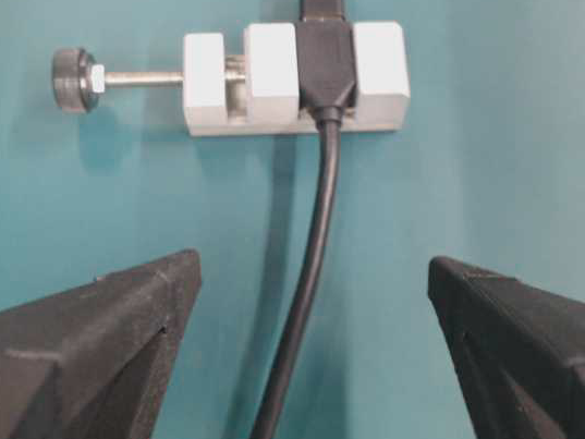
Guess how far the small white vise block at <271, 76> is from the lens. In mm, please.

203mm.

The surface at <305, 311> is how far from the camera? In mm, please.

189mm.

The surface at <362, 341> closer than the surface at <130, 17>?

Yes.

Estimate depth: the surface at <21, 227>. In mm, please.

212mm.

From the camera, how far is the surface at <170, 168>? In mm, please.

220mm.

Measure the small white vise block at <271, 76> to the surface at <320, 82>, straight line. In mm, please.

14mm.

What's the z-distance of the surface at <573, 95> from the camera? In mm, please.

231mm.

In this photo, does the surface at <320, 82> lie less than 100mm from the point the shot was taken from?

No.

